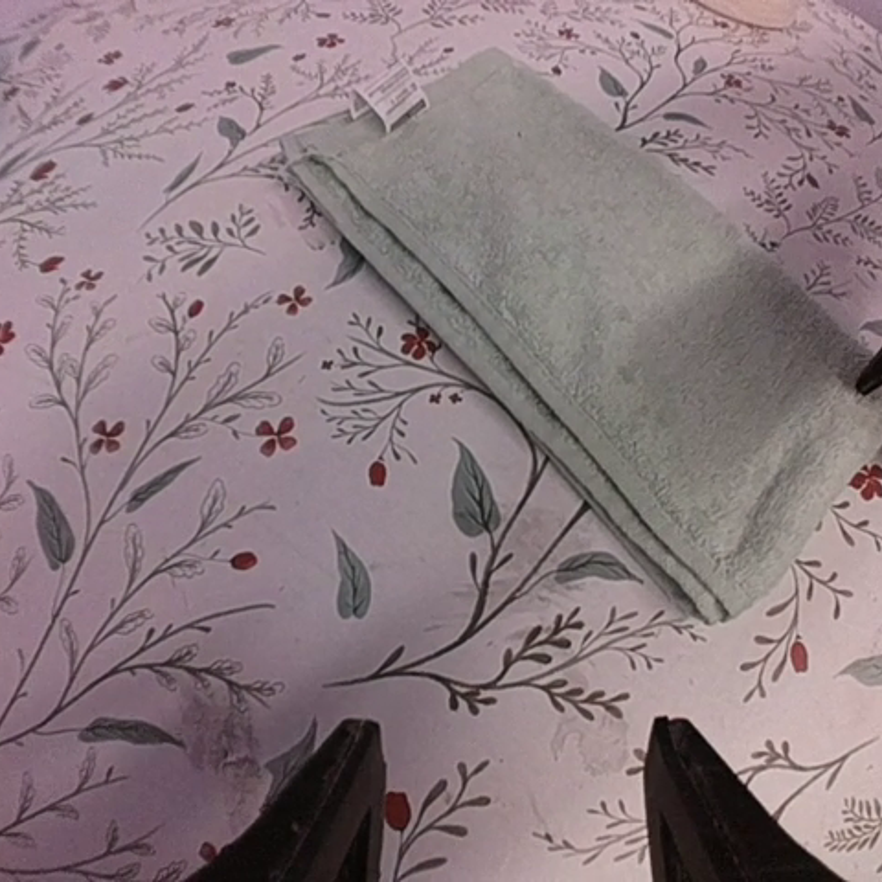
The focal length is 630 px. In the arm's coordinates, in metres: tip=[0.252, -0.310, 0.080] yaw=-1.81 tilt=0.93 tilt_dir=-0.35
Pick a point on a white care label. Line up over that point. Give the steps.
White care label: at (392, 96)
Going straight down, the gripper lands at: (476, 742)
Error right in the image ≈ -0.046 m
Error up in the image ≈ 0.236 m
Image right, in the arm's axes = (cos(yaw), sin(yaw)) = (cos(-1.81), sin(-1.81)) = (-0.237, -0.972)
Image up, in the arm's axes = (-sin(yaw), cos(yaw)) = (0.972, -0.237)
Move = error right × image right + error up × image up = -0.046 × (-0.237, -0.972) + 0.236 × (0.972, -0.237) = (0.240, -0.011) m
Goal = tip + move = (0.252, -0.310) + (0.240, -0.011) = (0.492, -0.321) m
Length of the move = √(0.240² + (-0.011)²) = 0.240 m
Lined up already (within 0.02 m)? 0.240 ≥ 0.02, so no
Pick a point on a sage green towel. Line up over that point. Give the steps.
Sage green towel: at (680, 381)
Going straight down, the gripper lands at: (476, 742)
Error right in the image ≈ 0.064 m
Error up in the image ≈ 0.113 m
Image right, in the arm's axes = (cos(yaw), sin(yaw)) = (cos(-1.81), sin(-1.81)) = (-0.237, -0.972)
Image up, in the arm's axes = (-sin(yaw), cos(yaw)) = (0.972, -0.237)
Move = error right × image right + error up × image up = 0.064 × (-0.237, -0.972) + 0.113 × (0.972, -0.237) = (0.095, -0.089) m
Goal = tip + move = (0.252, -0.310) + (0.095, -0.089) = (0.347, -0.399) m
Length of the move = √(0.095² + (-0.089)²) = 0.130 m
Lined up already (within 0.02 m)? 0.130 ≥ 0.02, so no
